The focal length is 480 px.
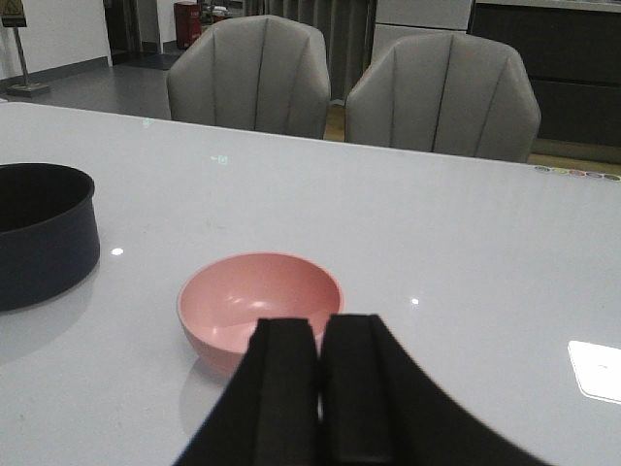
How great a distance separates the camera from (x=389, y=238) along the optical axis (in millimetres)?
601

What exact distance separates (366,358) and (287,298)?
0.35 m

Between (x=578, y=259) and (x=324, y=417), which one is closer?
(x=324, y=417)

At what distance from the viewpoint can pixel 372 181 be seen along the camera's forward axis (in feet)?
2.51

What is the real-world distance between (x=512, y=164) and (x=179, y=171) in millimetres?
581

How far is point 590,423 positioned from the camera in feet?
1.19

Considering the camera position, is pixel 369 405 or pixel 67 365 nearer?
pixel 369 405

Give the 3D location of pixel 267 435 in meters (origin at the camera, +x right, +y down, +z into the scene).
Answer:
(-0.006, 0.032, 0.073)

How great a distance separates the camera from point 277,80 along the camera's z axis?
138.2cm

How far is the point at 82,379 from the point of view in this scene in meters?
0.38

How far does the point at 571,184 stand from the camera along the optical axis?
2.573 ft

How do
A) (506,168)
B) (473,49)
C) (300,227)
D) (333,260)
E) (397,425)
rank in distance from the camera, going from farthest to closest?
(473,49) → (506,168) → (300,227) → (333,260) → (397,425)

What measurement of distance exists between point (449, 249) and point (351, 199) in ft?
0.56

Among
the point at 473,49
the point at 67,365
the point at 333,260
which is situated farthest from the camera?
the point at 473,49

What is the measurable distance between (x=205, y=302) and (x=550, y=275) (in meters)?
0.39

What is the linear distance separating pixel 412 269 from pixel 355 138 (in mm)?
766

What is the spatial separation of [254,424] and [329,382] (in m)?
0.02

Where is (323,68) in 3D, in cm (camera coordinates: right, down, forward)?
(4.2, -41.5, 129.8)

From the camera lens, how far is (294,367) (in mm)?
89

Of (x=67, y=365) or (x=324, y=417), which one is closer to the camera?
(x=324, y=417)

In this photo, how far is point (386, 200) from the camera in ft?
2.30

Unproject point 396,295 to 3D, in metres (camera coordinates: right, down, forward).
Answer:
(0.092, 0.077, 0.496)

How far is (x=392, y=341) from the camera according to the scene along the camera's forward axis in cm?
10.0
